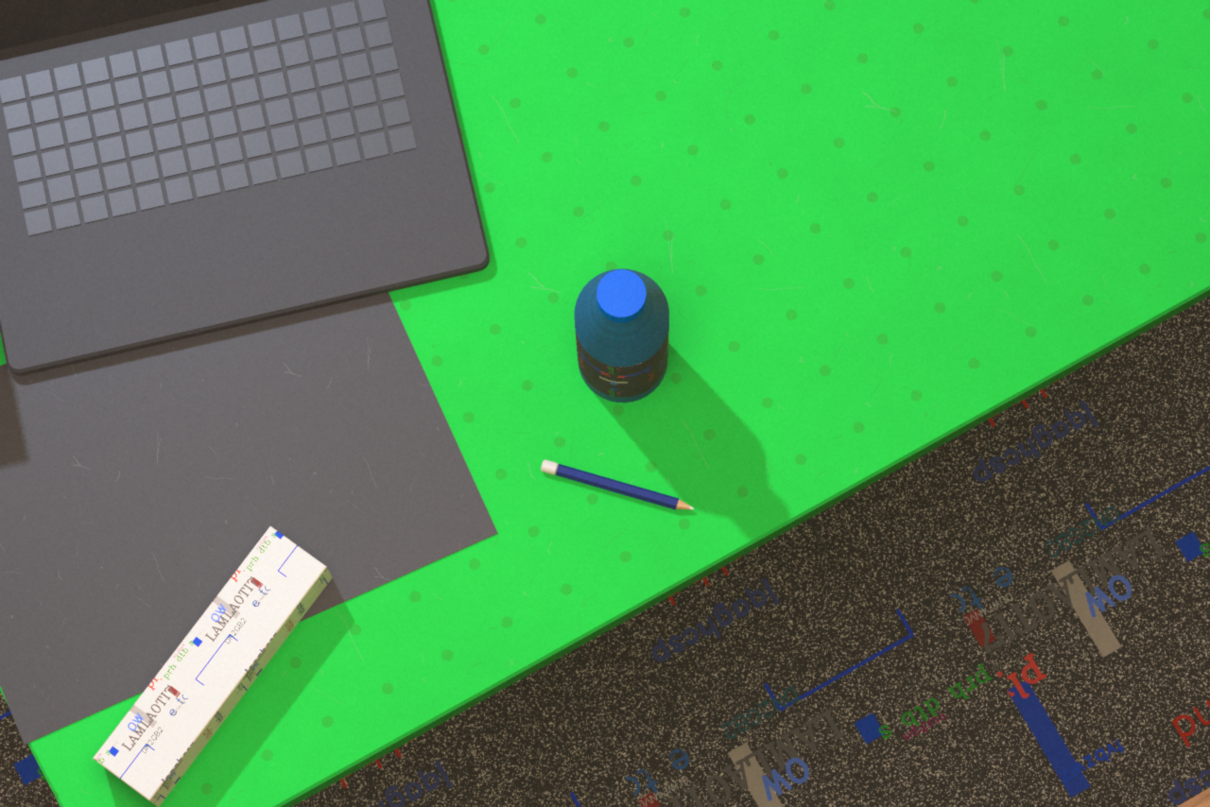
the spot at (5, 15) camera range:
2.05 meters
distance camera to the box near (214, 666):
1.95 meters
the laptop near (218, 167) distance to camera:
2.05 meters
